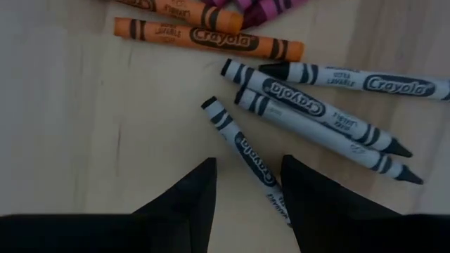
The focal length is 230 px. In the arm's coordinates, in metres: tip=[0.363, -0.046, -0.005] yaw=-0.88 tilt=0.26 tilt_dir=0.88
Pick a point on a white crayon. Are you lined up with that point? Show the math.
White crayon: at (297, 72)
Spot straight below the gripper: (248, 166)
Error right in the picture ≈ 0.020 m
Error up in the picture ≈ 0.043 m
Picture right, in the arm's axes = (cos(yaw), sin(yaw)) = (cos(-0.88), sin(-0.88)) = (0.637, -0.771)
Picture up, in the arm's axes = (-sin(yaw), cos(yaw)) = (0.771, 0.637)
Move = error right * picture right + error up * picture up = 0.020 * (0.637, -0.771) + 0.043 * (0.771, 0.637) = (0.046, 0.012) m
New position = tip + move = (0.363, -0.046) + (0.046, 0.012) = (0.409, -0.034) m
Distance to move = sqrt(0.046^2 + 0.012^2) = 0.048 m
Lined up (within 0.02 m)? 0.048 >= 0.02, so no
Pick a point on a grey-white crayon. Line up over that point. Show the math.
Grey-white crayon: at (319, 111)
Spot straight below the gripper: (248, 166)
Error right in the picture ≈ 0.031 m
Error up in the picture ≈ 0.026 m
Picture right, in the arm's axes = (cos(yaw), sin(yaw)) = (cos(-0.88), sin(-0.88)) = (0.637, -0.771)
Picture up, in the arm's axes = (-sin(yaw), cos(yaw)) = (0.771, 0.637)
Move = error right * picture right + error up * picture up = 0.031 * (0.637, -0.771) + 0.026 * (0.771, 0.637) = (0.040, -0.007) m
New position = tip + move = (0.363, -0.046) + (0.040, -0.007) = (0.403, -0.053) m
Distance to move = sqrt(0.040^2 + (-0.007)^2) = 0.041 m
Already lined up (within 0.02 m)? 0.041 >= 0.02, so no
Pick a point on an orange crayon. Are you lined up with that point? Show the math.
Orange crayon: at (242, 44)
Spot straight below the gripper: (248, 166)
Error right in the picture ≈ -0.003 m
Error up in the picture ≈ 0.054 m
Picture right, in the arm's axes = (cos(yaw), sin(yaw)) = (cos(-0.88), sin(-0.88)) = (0.637, -0.771)
Picture up, in the arm's axes = (-sin(yaw), cos(yaw)) = (0.771, 0.637)
Move = error right * picture right + error up * picture up = -0.003 * (0.637, -0.771) + 0.054 * (0.771, 0.637) = (0.040, 0.037) m
New position = tip + move = (0.363, -0.046) + (0.040, 0.037) = (0.403, -0.009) m
Distance to move = sqrt(0.040^2 + 0.037^2) = 0.054 m
Lined up (within 0.02 m)? 0.054 >= 0.02, so no
